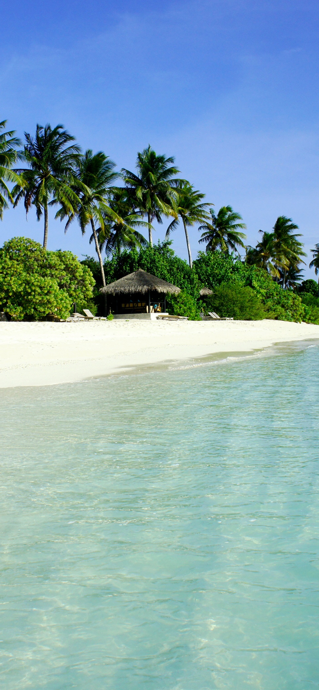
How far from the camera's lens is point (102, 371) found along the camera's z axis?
419 inches

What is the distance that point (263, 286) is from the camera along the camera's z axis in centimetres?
3441

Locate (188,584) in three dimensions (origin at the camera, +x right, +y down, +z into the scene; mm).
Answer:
(146, 1204, 2482)

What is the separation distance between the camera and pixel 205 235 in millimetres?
40625

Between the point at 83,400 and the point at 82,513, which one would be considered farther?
the point at 83,400

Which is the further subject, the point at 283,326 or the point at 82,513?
the point at 283,326

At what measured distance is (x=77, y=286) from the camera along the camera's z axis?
2597cm

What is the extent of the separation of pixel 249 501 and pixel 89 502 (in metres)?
1.13

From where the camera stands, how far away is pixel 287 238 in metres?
43.2

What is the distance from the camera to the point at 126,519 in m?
3.19

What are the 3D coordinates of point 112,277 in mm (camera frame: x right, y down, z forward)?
(-2974, -4262, 31359)

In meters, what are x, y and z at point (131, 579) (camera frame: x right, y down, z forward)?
(-0.14, 1.20, 2.53)

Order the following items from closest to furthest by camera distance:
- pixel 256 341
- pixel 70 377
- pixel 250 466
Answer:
1. pixel 250 466
2. pixel 70 377
3. pixel 256 341

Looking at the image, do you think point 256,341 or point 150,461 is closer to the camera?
point 150,461

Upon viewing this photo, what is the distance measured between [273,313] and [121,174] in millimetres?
13482

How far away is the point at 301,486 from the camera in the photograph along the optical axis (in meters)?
3.75

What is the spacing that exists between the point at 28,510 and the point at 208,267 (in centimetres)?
3037

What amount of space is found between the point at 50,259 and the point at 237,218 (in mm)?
20639

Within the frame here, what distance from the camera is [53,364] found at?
37.2 ft

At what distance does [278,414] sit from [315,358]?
27.5 feet

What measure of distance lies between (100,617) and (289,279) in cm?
6007

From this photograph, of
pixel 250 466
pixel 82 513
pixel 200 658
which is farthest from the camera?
pixel 250 466

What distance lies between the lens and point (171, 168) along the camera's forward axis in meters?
32.5
